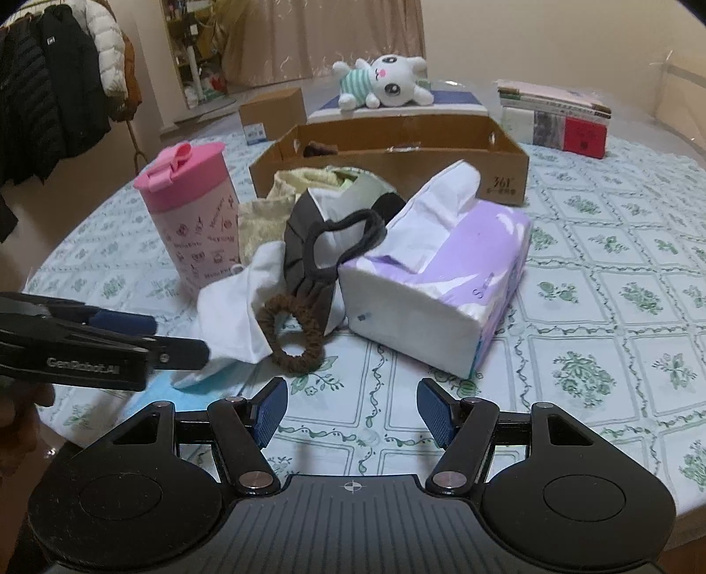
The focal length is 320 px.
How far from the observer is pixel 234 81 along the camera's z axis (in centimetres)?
189.1

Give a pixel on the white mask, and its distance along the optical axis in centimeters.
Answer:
(233, 318), 23.1 centimeters

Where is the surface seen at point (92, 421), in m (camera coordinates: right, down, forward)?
(-0.226, 0.101, 0.208)

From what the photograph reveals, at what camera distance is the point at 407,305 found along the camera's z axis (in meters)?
0.19

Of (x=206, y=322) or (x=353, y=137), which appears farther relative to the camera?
(x=353, y=137)

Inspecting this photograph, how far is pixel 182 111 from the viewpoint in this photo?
1.59 metres

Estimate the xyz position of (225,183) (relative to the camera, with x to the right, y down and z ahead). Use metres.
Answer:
(-0.111, -0.107, 0.260)

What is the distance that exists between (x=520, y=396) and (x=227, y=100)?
6.860 feet

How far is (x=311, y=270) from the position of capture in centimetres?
23.7

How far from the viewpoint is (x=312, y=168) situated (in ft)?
1.18

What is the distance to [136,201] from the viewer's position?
561 millimetres

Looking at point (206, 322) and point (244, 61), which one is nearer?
point (206, 322)

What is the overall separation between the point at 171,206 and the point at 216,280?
84 mm

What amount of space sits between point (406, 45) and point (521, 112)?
1621mm

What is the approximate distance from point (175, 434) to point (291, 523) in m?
0.05

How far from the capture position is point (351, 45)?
5.436 ft

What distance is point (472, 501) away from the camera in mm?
51

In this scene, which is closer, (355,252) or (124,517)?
(124,517)
